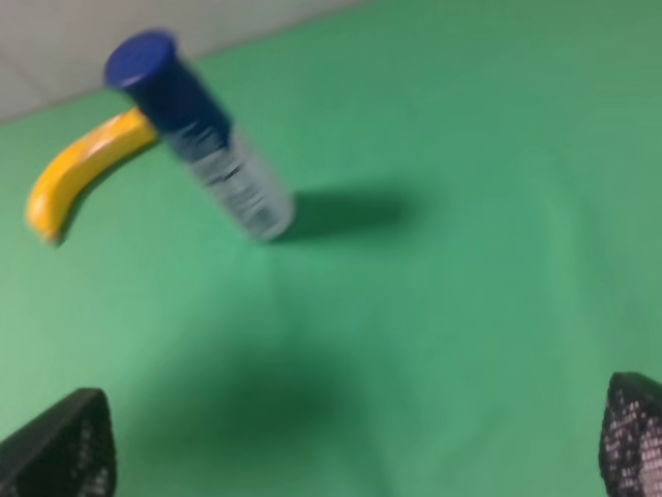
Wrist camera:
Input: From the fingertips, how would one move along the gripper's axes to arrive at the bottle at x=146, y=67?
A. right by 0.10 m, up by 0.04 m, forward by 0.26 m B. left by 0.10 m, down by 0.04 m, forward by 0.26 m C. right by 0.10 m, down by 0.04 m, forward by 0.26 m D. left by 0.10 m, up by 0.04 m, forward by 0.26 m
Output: D.
